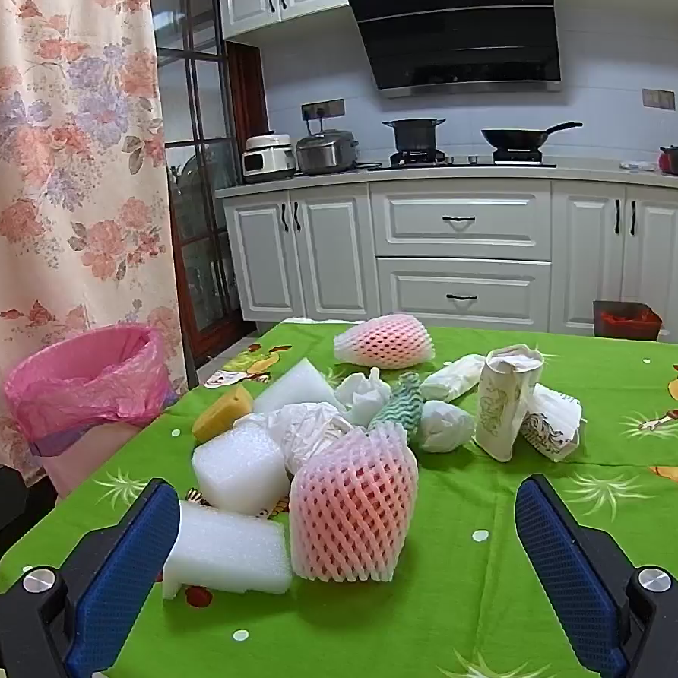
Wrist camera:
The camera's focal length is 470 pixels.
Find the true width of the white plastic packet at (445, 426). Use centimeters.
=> ~4.8 cm
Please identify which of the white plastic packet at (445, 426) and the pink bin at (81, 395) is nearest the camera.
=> the white plastic packet
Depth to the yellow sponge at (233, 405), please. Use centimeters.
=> ~45.4 cm
